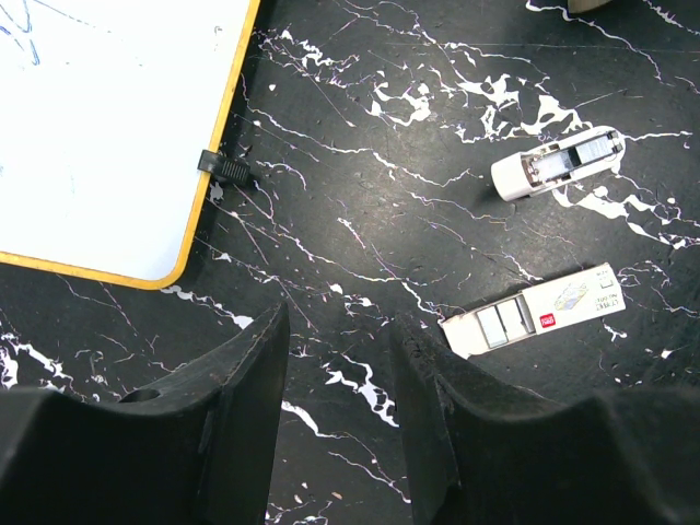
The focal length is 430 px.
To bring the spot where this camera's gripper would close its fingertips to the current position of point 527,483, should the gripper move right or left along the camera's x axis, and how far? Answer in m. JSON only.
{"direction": "right", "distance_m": 0.022}

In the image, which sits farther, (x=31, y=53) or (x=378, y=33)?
(x=378, y=33)

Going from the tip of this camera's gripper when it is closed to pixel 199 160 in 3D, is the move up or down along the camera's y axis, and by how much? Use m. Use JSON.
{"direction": "up", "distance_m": 0.084}

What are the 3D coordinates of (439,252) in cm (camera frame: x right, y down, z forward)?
(6.5, -0.9, 28.8)

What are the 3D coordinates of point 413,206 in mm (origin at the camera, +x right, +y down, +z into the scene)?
(48, -40, 289)

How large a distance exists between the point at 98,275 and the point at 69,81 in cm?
11.0

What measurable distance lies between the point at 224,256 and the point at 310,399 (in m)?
0.118

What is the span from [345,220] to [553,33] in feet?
0.596

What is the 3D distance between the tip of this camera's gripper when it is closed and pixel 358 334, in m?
0.150

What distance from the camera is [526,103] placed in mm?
278

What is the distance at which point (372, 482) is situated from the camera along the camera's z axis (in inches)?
11.76

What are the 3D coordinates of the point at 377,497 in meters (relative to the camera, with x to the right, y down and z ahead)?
(0.025, 0.163, 0.298)

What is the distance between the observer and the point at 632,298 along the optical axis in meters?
0.275

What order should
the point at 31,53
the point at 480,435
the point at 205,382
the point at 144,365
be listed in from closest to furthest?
1. the point at 480,435
2. the point at 205,382
3. the point at 31,53
4. the point at 144,365

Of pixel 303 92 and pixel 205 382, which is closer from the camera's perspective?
pixel 205 382

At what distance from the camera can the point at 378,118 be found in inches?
11.39

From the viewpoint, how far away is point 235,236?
0.303 m

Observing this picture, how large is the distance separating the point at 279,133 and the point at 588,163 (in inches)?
7.88

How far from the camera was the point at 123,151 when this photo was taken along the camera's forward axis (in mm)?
251

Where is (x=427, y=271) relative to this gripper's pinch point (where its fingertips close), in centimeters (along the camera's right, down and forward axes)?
(5.9, -1.5, 14.0)

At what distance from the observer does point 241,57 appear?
0.270 m

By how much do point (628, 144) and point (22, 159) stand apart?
0.361 m

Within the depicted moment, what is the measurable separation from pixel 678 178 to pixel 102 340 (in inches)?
16.21

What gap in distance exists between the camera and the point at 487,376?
88mm

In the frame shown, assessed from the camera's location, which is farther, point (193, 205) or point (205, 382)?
point (193, 205)

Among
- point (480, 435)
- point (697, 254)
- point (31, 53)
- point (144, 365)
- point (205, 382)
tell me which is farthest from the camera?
point (144, 365)

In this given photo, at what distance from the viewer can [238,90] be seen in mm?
300
